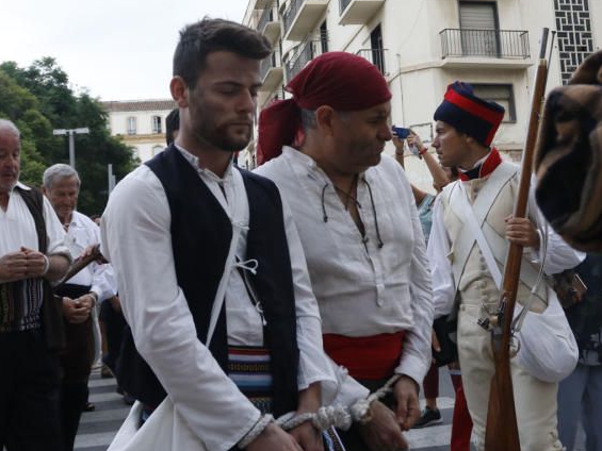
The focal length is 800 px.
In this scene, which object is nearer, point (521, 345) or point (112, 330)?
point (521, 345)

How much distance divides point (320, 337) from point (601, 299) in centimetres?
253

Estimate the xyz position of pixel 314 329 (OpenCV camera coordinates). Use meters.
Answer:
(0.04, 0.30, 2.32)

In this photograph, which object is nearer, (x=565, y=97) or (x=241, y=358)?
(x=565, y=97)

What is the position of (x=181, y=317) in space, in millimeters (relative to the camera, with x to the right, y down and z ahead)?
(-296, 228, 2008)

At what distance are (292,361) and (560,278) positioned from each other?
2124 mm

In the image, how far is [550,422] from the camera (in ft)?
11.7

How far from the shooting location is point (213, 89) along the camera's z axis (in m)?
2.29

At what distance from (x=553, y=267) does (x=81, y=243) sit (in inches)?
162

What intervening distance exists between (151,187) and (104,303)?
16.8ft

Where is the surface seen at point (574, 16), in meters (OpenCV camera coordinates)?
(8.92, -6.82, 25.66)

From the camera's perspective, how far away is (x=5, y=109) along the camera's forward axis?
137 feet

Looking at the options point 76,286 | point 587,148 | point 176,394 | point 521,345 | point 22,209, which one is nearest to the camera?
point 587,148

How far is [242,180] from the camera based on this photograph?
7.83 feet

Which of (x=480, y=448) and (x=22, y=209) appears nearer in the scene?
(x=480, y=448)

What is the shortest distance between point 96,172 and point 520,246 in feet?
154

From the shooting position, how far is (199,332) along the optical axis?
2.11 meters

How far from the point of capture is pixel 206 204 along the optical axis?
218 centimetres

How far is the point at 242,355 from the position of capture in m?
2.18

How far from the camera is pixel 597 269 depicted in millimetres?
4312

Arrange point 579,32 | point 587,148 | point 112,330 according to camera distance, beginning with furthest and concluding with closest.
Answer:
point 579,32 > point 112,330 > point 587,148

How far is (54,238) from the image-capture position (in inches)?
171

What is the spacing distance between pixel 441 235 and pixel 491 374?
718 millimetres
